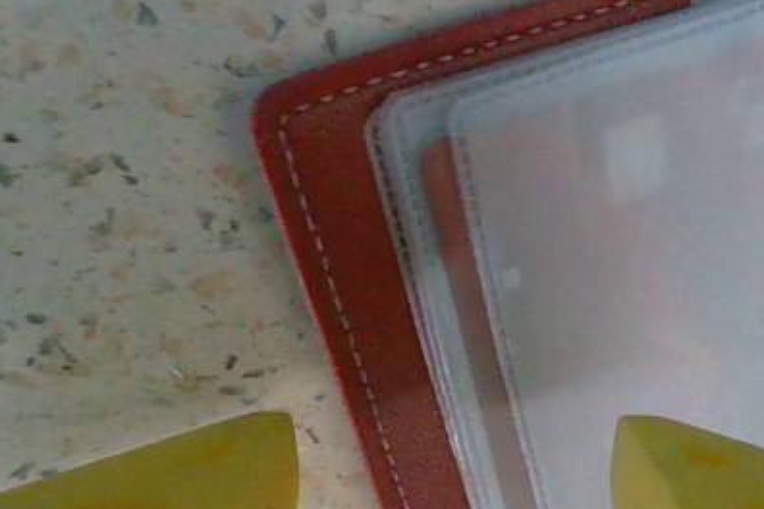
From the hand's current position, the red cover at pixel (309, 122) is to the left.
